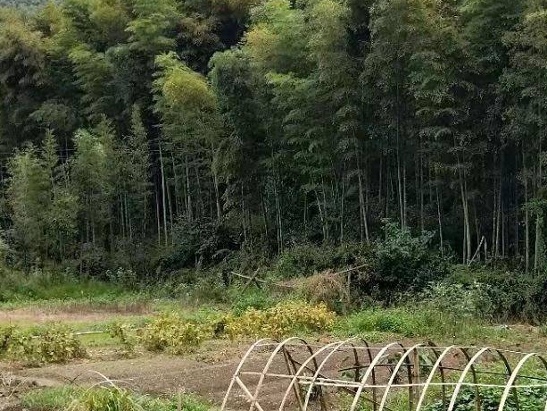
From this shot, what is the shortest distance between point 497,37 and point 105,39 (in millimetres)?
15548

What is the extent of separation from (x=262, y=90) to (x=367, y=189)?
366cm

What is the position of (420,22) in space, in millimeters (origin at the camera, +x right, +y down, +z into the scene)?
(3005, -3738, 16490)

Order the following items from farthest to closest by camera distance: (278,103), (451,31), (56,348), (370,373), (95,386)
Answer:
(278,103) > (451,31) > (56,348) > (95,386) > (370,373)

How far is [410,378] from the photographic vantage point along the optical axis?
779 cm

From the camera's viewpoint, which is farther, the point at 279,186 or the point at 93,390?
the point at 279,186

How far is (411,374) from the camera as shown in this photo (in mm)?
8821

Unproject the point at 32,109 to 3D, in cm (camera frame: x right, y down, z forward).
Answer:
(-822, -338, 2974)

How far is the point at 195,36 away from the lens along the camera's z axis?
25.6 m

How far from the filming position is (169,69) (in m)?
23.1

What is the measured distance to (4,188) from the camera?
1203 inches

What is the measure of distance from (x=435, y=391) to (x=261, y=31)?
12.8m

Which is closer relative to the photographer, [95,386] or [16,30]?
[95,386]

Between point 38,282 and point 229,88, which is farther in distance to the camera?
point 38,282

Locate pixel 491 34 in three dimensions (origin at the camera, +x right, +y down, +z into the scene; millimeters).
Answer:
(4419, -3467, 16213)

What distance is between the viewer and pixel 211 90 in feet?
73.9

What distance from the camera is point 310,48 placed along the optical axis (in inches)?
746

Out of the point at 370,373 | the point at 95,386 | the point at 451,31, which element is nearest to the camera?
the point at 370,373

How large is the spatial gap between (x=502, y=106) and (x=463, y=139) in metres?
1.12

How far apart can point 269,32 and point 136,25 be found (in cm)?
584

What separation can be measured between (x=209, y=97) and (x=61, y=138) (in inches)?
358

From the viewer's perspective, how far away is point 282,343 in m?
7.94

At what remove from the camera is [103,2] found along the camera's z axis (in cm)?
2798
